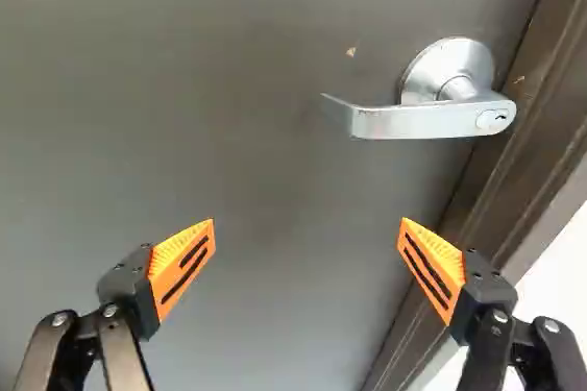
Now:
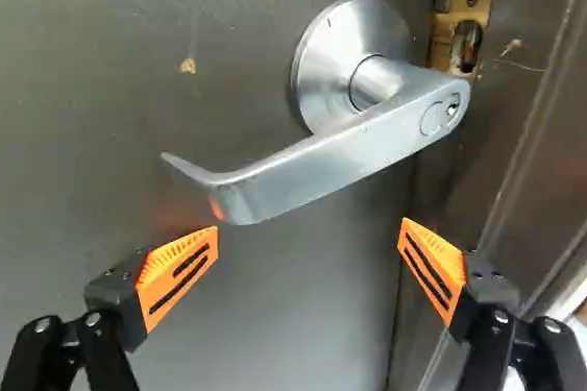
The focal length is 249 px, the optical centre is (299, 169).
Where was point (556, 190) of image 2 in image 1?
[526, 173]
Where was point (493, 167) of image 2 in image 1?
[494, 154]
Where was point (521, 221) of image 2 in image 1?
[503, 194]
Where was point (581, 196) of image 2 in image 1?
[539, 177]
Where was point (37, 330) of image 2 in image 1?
on the gripper
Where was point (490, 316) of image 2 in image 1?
on the gripper
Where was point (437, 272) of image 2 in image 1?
on the gripper
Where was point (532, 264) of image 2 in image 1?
[502, 226]
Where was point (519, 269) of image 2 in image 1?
[494, 231]
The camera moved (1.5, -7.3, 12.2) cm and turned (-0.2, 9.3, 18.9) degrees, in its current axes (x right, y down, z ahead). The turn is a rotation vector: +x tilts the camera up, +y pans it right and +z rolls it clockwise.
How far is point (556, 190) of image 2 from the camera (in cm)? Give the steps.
In image 1: (526, 173)
Lens distortion: too large to triangulate
Depth ≈ 14.2 cm
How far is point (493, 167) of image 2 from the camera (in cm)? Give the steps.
In image 1: (494, 154)
Lens distortion: small
Without the rotation = (494, 154) rotated by (0.2, -9.3, -18.9) degrees = (423, 105)
Disparity in x = 423 - 493 = -70 px
Pixels from centre = 423 - 299 = 124 px
Depth = (focal length * move right - pixels from centre * move ahead) / disparity = (249 * 1.5 - 124 * 12.2) / (-70) = (373.5 - 1512.8) / (-70) = -1139.3 / (-70) = 16.3 cm
